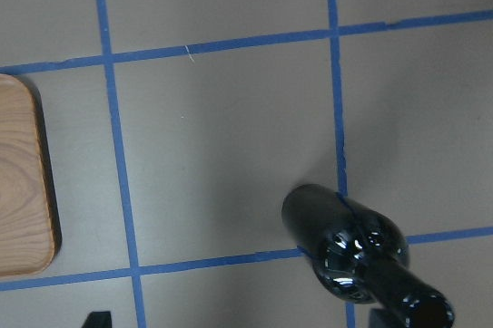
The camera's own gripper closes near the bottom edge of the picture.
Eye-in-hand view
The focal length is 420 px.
Laterally, the bottle at 357,250 lies away from the gripper tips by 9.7 centimeters right.
The gripper's remaining advance to be level with the bottle at 357,250 is 14.2 centimeters.
